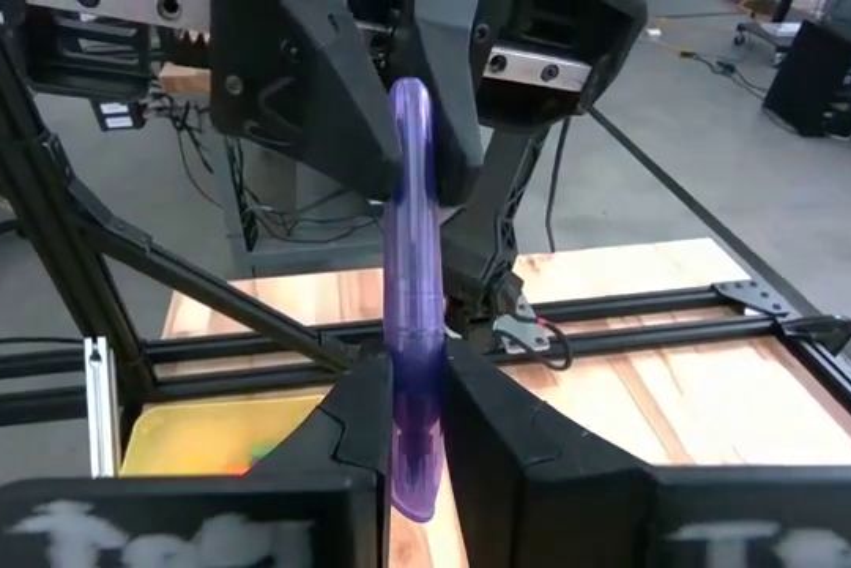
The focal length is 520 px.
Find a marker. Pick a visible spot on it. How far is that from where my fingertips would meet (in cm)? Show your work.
Where the fingertips would meet: pixel (424, 368), depth ≈ 10.9 cm
Marker: pixel (410, 235), depth ≈ 9.4 cm
Ahead = object depth - fingertip depth = 9.4 - 10.9 = -1.5 cm
Right of the fingertips ≈ -0.4 cm
Down from the fingertips ≈ -2.7 cm
Straight-line distance = √(ahead² + right² + down²) = √((-1.5)² + (-0.4)² + (-2.7)²) = 3.1 cm
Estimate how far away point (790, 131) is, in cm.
281.8
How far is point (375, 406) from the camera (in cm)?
7.6
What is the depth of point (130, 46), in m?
0.15
